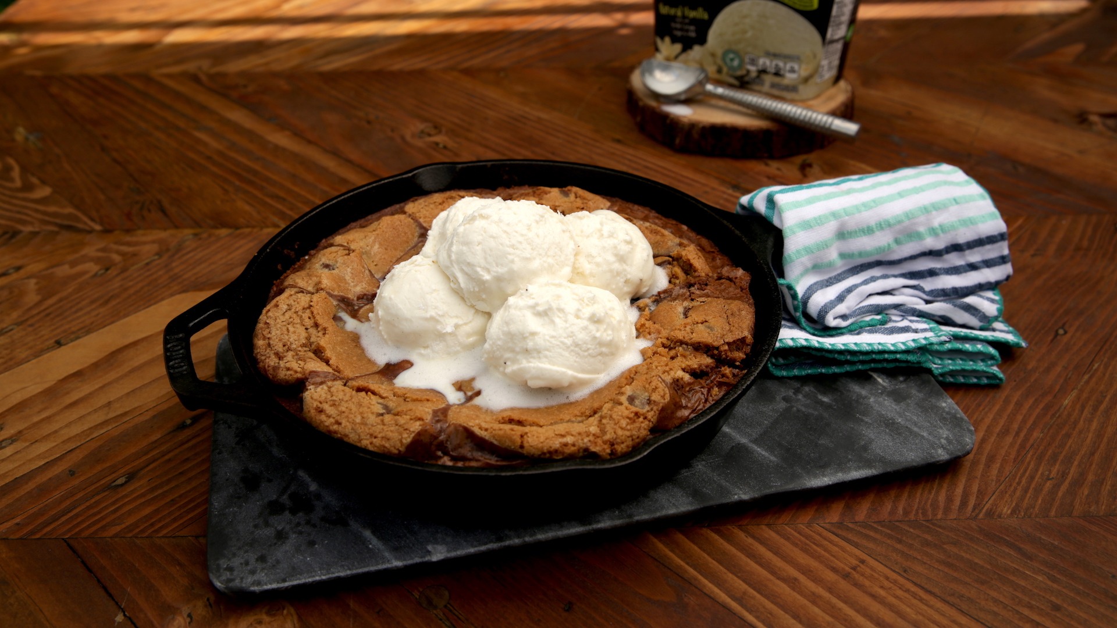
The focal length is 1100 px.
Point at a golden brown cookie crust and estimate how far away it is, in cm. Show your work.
Position in the image: (512, 435)
Opposite edges: (257, 348), (750, 344)
Size in the image = √((750 − 257)² + (348 − 344)²) = 493 px
True size ≈ 23.5 cm
Distance = focal length × true size ÷ size in the image = 1100 × 23.5 ÷ 493 = 52.4 cm
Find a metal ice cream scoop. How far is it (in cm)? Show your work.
Position in the image: (698, 84)
Opposite edges: (640, 71), (857, 131)
Size in the image = √((857 − 640)² + (131 − 71)²) = 225 px
True size ≈ 15.5 cm
Distance = focal length × true size ÷ size in the image = 1100 × 15.5 ÷ 225 = 75.8 cm
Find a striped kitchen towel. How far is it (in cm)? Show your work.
Position in the image: (889, 275)
Opposite edges: (737, 213), (1003, 304)
Size in the image = √((1003 − 737)² + (304 − 213)²) = 281 px
True size ≈ 15.3 cm
Distance = focal length × true size ÷ size in the image = 1100 × 15.3 ÷ 281 = 59.9 cm
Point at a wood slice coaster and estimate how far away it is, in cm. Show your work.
Position in the image: (730, 124)
Opposite edges: (630, 113), (852, 115)
Size in the image = √((852 − 630)² + (115 − 113)²) = 222 px
True size ≈ 15.2 cm
Distance = focal length × true size ÷ size in the image = 1100 × 15.2 ÷ 222 = 75.3 cm
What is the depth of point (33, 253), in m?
0.688
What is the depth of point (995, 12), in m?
0.930
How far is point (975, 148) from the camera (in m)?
0.763
